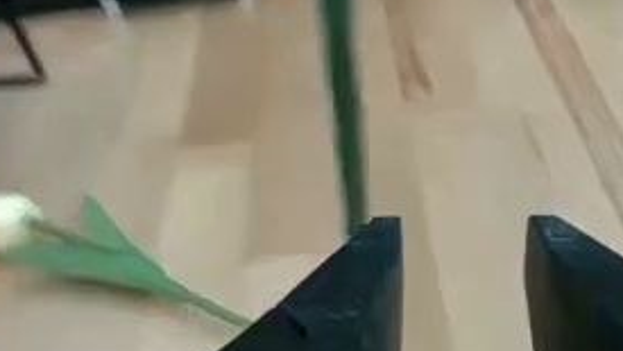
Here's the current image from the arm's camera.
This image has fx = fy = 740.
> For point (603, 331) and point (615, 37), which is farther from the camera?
Point (615, 37)
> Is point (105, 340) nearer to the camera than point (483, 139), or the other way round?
Point (105, 340)
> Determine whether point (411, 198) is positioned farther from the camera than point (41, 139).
No
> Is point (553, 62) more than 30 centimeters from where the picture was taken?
Yes
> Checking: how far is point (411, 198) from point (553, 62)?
15.0 centimeters
